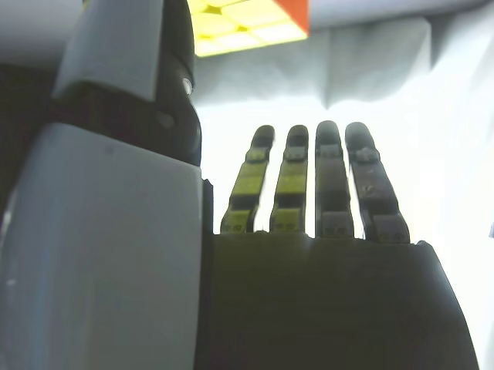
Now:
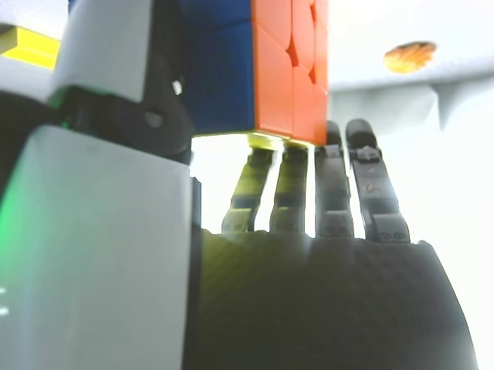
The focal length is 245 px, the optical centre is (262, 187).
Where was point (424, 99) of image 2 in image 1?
[418, 34]
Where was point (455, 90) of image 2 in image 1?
[449, 23]
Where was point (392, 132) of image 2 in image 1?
[385, 68]
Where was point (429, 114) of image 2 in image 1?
[422, 48]
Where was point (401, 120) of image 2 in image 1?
[395, 56]
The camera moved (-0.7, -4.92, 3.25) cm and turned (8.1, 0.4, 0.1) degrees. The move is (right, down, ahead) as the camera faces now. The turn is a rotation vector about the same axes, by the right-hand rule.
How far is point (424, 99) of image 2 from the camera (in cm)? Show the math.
In image 1: (418, 34)
Lens distortion: too large to triangulate
Depth ≈ 33.7 cm
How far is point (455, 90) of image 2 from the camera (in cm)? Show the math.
In image 1: (449, 23)
Lens distortion: too large to triangulate
Depth ≈ 31.8 cm
